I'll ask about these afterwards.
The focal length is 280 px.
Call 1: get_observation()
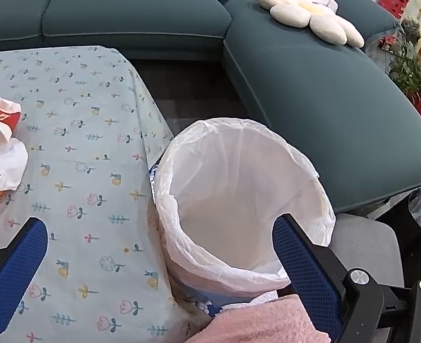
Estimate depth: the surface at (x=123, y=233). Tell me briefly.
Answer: Close to 30.2 centimetres.
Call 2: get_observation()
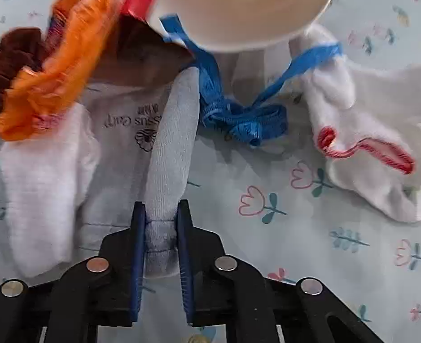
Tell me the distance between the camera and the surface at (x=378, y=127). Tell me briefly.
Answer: Maybe 10.3 centimetres.
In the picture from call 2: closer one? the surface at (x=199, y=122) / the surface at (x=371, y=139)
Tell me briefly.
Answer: It looks like the surface at (x=371, y=139) is nearer.
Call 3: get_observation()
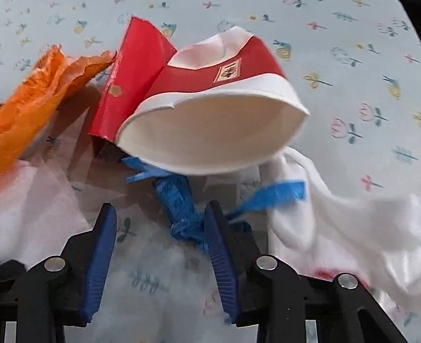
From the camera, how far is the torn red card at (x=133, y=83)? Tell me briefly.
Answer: Roughly 14.9 centimetres from the viewpoint.
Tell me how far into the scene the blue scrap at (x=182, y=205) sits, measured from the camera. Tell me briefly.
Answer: About 14.8 centimetres from the camera.
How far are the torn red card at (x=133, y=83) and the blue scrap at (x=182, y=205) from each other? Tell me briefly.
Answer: About 7.4 centimetres apart.
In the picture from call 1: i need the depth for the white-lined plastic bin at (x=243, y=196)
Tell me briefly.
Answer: The depth is 52.6 centimetres.
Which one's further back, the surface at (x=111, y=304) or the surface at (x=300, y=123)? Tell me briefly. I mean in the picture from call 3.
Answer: The surface at (x=111, y=304) is more distant.
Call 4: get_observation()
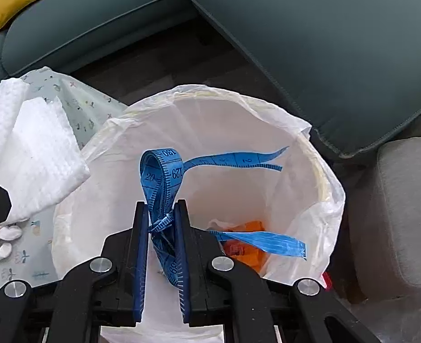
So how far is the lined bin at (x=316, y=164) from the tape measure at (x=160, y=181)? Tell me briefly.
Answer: About 16.6 centimetres.
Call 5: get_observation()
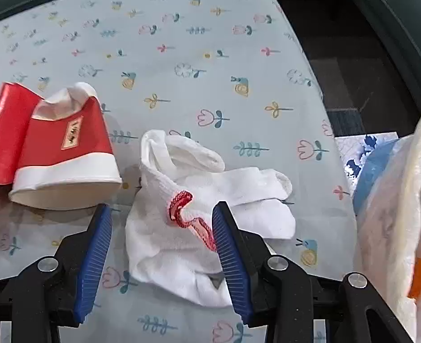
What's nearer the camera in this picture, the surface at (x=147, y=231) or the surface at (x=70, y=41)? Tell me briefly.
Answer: That would be the surface at (x=147, y=231).
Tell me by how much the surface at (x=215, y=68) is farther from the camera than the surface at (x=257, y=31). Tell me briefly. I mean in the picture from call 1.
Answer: The surface at (x=215, y=68) is farther by 44.9 centimetres.
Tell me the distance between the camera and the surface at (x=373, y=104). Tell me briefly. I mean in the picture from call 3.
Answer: Close to 17.7 centimetres.
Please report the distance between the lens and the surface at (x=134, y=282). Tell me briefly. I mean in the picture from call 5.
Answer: I'd say 16.4 centimetres.
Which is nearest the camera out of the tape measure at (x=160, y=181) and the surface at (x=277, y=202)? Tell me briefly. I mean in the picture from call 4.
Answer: The tape measure at (x=160, y=181) is nearer.
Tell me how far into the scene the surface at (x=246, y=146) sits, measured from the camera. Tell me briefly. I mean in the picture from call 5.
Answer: I'd estimate 19.8 centimetres.
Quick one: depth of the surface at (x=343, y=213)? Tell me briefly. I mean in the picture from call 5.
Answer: It's about 17.5 centimetres away.
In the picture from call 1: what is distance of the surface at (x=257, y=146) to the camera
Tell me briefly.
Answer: Roughly 45.6 centimetres from the viewpoint.
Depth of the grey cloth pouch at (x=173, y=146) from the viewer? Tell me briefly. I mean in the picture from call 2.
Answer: Looks like 12.1 centimetres.
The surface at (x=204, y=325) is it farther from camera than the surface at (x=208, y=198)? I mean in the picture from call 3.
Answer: No
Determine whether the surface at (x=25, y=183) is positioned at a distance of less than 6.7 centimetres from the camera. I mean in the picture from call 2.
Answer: No
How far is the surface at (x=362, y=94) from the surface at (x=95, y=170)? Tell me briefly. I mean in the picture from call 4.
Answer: I get 40.0 centimetres.
